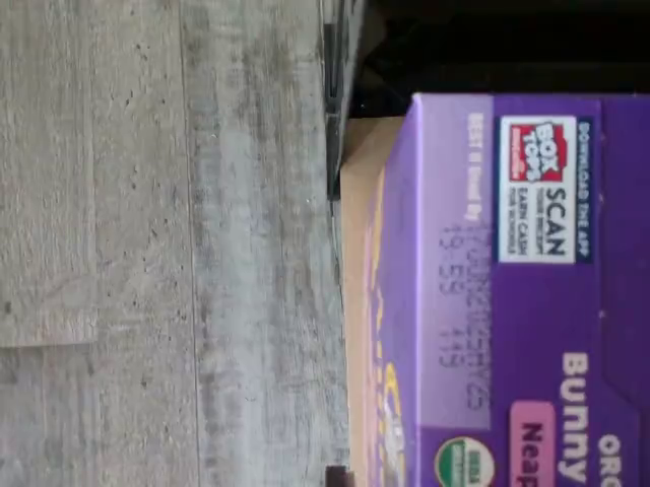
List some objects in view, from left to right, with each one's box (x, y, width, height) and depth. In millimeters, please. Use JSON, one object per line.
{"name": "black plastic crate", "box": [325, 0, 325, 198], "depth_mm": 246}
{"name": "purple snack box", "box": [365, 95, 285, 392], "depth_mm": 103}

